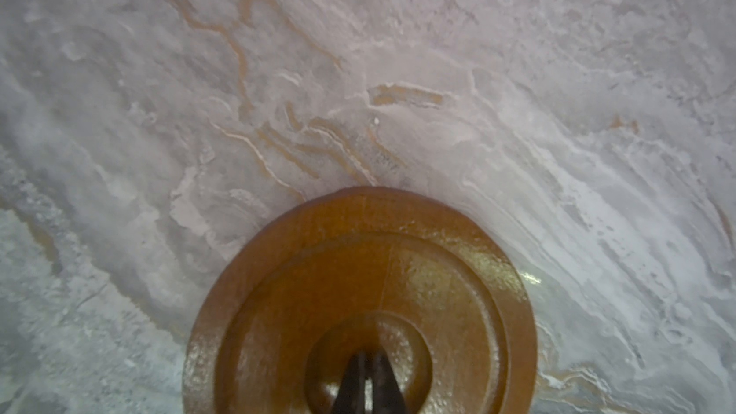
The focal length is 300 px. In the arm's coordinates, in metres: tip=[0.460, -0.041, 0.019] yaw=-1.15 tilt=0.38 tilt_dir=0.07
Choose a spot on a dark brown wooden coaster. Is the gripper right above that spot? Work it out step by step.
Dark brown wooden coaster: at (362, 305)
Going straight down, the gripper lands at: (364, 354)
Error right in the picture ≈ -0.001 m
Error up in the picture ≈ 0.020 m
Picture right, in the arm's axes = (cos(yaw), sin(yaw)) = (cos(-1.15), sin(-1.15)) = (0.408, -0.913)
Picture up, in the arm's axes = (-sin(yaw), cos(yaw)) = (0.913, 0.408)
Move = error right · picture right + error up · picture up = -0.001 · (0.408, -0.913) + 0.020 · (0.913, 0.408) = (0.018, 0.009) m
Target = tip + move = (0.460, -0.041) + (0.018, 0.009) = (0.478, -0.032) m
Distance to move = √(0.018² + 0.009²) = 0.02012 m
Lined up (within 0.02 m)? 0.02012 ≥ 0.02, so no
